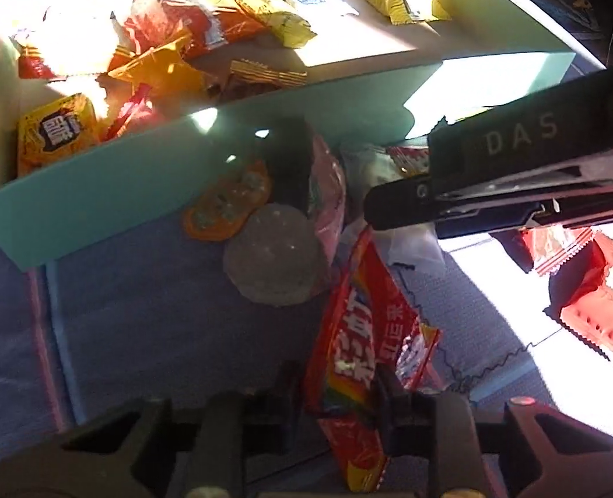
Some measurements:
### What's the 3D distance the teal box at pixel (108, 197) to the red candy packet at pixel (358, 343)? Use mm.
128 mm

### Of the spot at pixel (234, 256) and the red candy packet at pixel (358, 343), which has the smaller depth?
The red candy packet at pixel (358, 343)

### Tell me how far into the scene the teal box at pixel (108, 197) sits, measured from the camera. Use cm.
18.3 cm

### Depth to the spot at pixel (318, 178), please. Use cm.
19.4 cm

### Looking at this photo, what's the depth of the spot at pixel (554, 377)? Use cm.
18.7 cm

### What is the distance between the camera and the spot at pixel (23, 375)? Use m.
0.165 m

